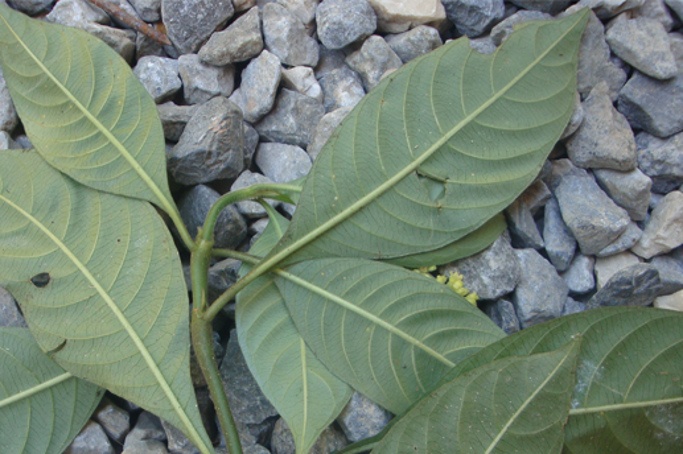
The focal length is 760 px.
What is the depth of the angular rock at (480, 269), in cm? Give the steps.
Edges: (440, 272), (508, 232)
True span ≈ 3.1 cm
Span in the image = √((508 - 440)² + (272 - 232)²) = 79 px
Depth = focal length × true span / span in the image = 760 × 3.1 / 79 = 29.8 cm
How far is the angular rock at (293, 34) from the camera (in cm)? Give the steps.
Edges: (262, 7), (315, 65)
True span ≈ 3.5 cm
Span in the image = √((315 - 262)² + (65 - 7)²) = 79 px
Depth = focal length × true span / span in the image = 760 × 3.5 / 79 = 33.7 cm
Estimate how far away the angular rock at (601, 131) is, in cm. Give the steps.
Edges: (601, 81), (601, 168)
True span ≈ 3.6 cm
Span in the image = 168 - 81 = 87 px
Depth = focal length × true span / span in the image = 760 × 3.6 / 87 = 31.4 cm
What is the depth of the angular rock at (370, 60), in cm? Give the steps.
Edges: (352, 69), (386, 42)
True span ≈ 1.9 cm
Span in the image = √((386 - 352)² + (69 - 42)²) = 43 px
Depth = focal length × true span / span in the image = 760 × 1.9 / 43 = 33.6 cm
